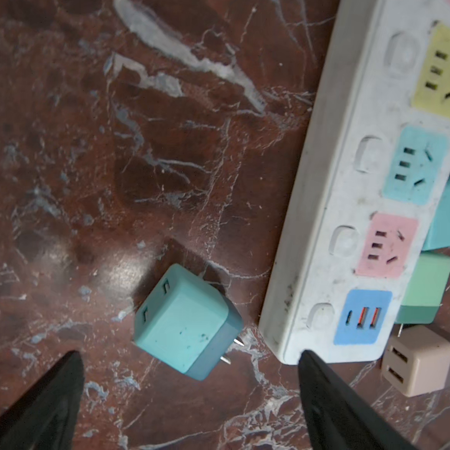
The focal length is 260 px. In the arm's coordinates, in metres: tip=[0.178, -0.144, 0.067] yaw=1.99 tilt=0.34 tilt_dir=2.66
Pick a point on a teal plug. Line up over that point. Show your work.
Teal plug: pixel (187, 319)
Spot straight below the gripper: (172, 311)
Gap right in the picture ~ 0.007 m
Gap up in the picture ~ -0.005 m
Picture right, in the arm's axes = (cos(yaw), sin(yaw)) = (cos(1.99), sin(1.99)) = (-0.407, 0.913)
Picture up, in the arm's axes = (-sin(yaw), cos(yaw)) = (-0.913, -0.407)
Move = gap right * picture right + gap up * picture up = 0.007 * (-0.407, 0.913) + (-0.005) * (-0.913, -0.407) = (0.002, 0.008) m
Goal = tip + move = (0.178, -0.144) + (0.002, 0.008) = (0.180, -0.136) m
Distance to move = sqrt(0.002**2 + 0.008**2) = 0.008 m
Lined up to begin with (within 0.02 m)? 0.008 < 0.02, so yes
